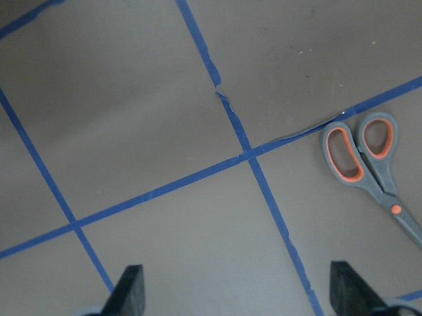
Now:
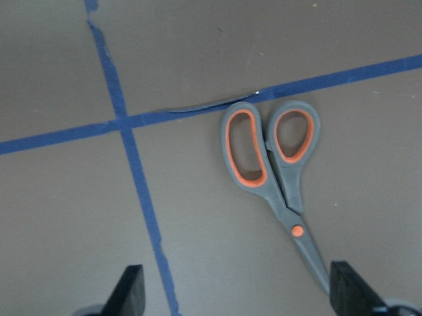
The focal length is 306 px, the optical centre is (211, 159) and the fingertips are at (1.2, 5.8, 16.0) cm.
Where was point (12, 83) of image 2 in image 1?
[171, 143]
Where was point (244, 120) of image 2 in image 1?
[337, 134]
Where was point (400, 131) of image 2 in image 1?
out of view
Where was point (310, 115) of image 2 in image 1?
[388, 120]
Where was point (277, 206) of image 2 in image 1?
[376, 193]
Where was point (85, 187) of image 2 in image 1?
[228, 204]
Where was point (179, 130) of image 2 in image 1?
[289, 151]
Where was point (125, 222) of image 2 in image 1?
[260, 225]
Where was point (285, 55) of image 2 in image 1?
[358, 82]
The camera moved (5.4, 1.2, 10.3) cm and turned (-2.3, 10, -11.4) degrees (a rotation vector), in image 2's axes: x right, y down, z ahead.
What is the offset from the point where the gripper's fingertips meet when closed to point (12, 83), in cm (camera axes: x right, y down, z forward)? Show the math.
Same point in image 1: (171, 143)
Lens distortion: small
Corrected for the turn = (171, 143) rotated by (2.3, -10, 11.4) degrees = (120, 116)
Shift in x = 120 - 12 = 108 px
Pixels from centre = 120 - 211 = -91 px
Depth = (focal length · move right - pixels from centre · move ahead) / shift = (306 · 5.4 - (-91) · 10.3) / 108 = (1652.4 - (-937.3)) / 108 = 2589.7 / 108 = 24.0 cm
Right of the camera = (x - centre x) · depth / focal length = (12 - 211) · 24.0 / 306 = -15.6 cm
Down from the camera = (y - centre y) · depth / focal length = (83 - 159) · 24.0 / 306 = -6.0 cm
Offset = (right, down, depth) - fingertips = (-15.6, -6.0, 24.0) - (1.2, 5.8, 16.0) = (-16.8, -11.8, 8.0) cm
If I closed now, would that point be between the fingertips? no
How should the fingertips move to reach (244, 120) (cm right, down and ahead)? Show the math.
Same point in image 1: (337, 134)
Lens distortion: small
Corrected for the turn = (337, 134) rotated by (2.3, -10, 11.4) degrees = (282, 142)
Shift in x = 282 - 244 = 38 px
Pixels from centre = 282 - 211 = 71 px
Depth = (focal length · move right - pixels from centre · move ahead) / shift = (306 · 5.4 - 71 · 10.3) / 38 = (1652.4 - 731.3) / 38 = 921.1 / 38 = 24.2 cm
Right of the camera = (x - centre x) · depth / focal length = (244 - 211) · 24.2 / 306 = 2.6 cm
Down from the camera = (y - centre y) · depth / focal length = (120 - 159) · 24.2 / 306 = -3.1 cm
Offset = (right, down, depth) - fingertips = (2.6, -3.1, 24.2) - (1.2, 5.8, 16.0) = (1.4, -8.9, 8.2) cm
If I closed now, would that point be between the fingertips? no
